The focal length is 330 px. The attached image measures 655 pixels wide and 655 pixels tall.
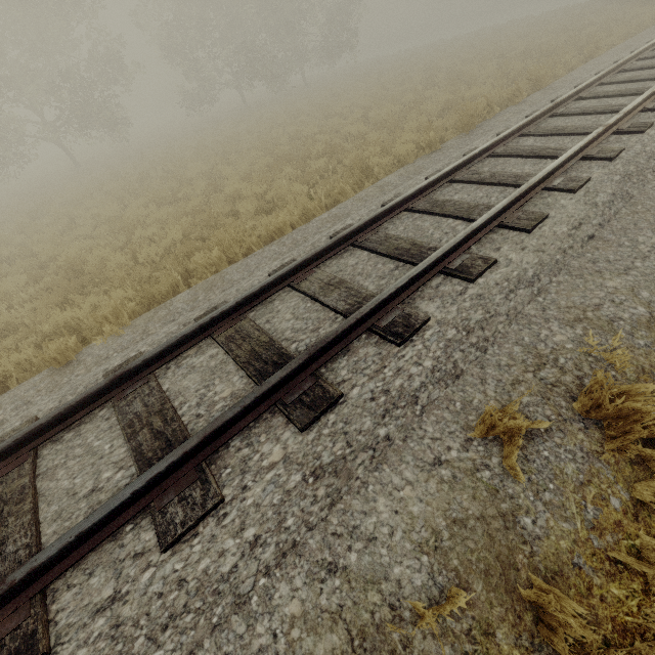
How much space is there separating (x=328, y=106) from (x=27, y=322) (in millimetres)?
17313

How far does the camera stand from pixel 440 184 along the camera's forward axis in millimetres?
5707

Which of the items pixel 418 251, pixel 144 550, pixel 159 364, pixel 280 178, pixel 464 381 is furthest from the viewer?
pixel 280 178

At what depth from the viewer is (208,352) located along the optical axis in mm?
3836

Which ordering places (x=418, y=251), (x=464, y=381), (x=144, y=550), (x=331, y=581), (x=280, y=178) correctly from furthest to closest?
(x=280, y=178) → (x=418, y=251) → (x=464, y=381) → (x=144, y=550) → (x=331, y=581)

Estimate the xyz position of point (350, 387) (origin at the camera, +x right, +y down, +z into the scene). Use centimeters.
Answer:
(21, 54, 296)

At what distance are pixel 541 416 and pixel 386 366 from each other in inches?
49.3

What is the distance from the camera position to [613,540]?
2.11 m

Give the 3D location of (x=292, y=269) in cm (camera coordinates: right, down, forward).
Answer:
(-48, -78, 443)

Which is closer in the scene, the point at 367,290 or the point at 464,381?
the point at 464,381

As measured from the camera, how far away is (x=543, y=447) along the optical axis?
2355 millimetres

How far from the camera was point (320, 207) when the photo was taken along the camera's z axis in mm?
6992

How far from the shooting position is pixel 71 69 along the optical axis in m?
20.8

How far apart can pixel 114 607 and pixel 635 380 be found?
4097 mm

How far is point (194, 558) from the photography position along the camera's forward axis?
2199 millimetres

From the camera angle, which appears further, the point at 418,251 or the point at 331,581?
the point at 418,251

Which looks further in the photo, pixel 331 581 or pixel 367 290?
pixel 367 290

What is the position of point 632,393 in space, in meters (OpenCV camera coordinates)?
(2.13, 0.46, 2.29)

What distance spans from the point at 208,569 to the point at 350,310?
8.46 ft

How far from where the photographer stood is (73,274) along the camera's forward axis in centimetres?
777

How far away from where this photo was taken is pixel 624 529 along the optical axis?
2.14 metres

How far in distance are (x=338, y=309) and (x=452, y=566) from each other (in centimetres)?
251
